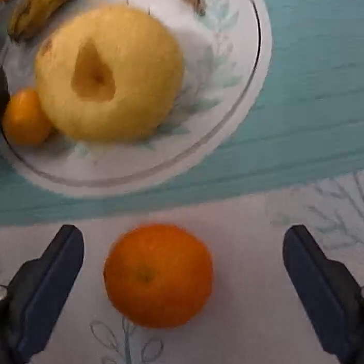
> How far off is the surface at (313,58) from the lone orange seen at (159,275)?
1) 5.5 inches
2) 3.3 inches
1) 5.5 inches
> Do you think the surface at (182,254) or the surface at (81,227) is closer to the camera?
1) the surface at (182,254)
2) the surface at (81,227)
1) the surface at (182,254)
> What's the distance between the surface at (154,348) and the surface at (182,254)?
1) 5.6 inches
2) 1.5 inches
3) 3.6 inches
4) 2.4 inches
4) 2.4 inches
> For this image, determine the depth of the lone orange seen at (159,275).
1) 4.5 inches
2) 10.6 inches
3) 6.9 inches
1) 4.5 inches
